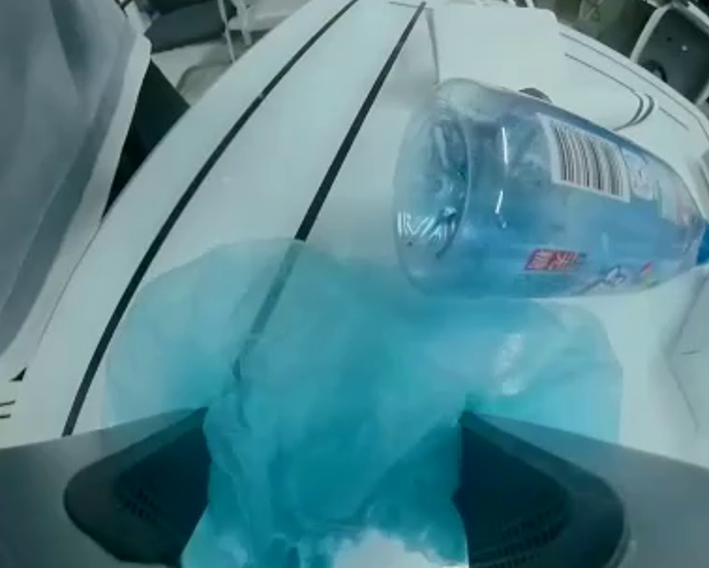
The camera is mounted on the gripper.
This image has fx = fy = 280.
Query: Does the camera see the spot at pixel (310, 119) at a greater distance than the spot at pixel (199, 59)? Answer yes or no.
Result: no
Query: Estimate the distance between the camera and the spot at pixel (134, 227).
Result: 14.8 centimetres
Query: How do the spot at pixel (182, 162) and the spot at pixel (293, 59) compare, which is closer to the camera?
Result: the spot at pixel (182, 162)
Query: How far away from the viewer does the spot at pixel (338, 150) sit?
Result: 16.3 centimetres
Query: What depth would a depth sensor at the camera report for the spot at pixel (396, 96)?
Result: 18.1 centimetres
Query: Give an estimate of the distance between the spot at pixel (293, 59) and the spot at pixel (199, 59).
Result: 212.3 centimetres
